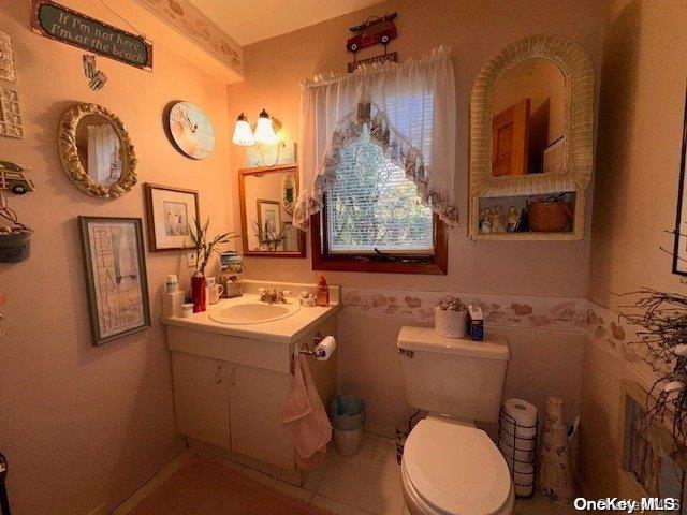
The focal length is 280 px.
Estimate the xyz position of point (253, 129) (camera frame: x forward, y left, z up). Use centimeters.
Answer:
(189, 61, 88)

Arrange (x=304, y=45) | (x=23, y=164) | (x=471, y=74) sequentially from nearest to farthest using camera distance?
(x=23, y=164) < (x=471, y=74) < (x=304, y=45)

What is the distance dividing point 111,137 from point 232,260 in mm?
908

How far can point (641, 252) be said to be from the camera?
3.33 ft

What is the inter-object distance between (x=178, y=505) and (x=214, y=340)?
814mm

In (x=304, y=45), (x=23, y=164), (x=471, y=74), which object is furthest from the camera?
(x=304, y=45)

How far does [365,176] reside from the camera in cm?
171

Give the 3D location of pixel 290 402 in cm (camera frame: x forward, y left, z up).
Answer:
(133, 25, -70)

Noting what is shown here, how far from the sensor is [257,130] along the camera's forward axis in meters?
1.74

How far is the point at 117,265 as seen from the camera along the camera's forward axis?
1.37m

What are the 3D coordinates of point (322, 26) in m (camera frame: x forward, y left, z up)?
(1.70, 0.13, 1.42)

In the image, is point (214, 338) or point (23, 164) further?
point (214, 338)

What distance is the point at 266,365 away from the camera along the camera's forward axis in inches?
53.5

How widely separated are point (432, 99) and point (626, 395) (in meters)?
1.51

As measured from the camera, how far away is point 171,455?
1.66 meters

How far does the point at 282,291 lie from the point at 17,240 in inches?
48.2

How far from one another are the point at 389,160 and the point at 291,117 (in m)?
0.74

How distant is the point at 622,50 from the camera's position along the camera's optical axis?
3.74 ft

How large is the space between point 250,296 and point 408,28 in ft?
6.27

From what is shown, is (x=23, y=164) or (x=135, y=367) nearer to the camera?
(x=23, y=164)

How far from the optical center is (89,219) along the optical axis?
4.10 ft

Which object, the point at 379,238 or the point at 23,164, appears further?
the point at 379,238

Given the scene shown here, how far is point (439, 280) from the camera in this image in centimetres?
161
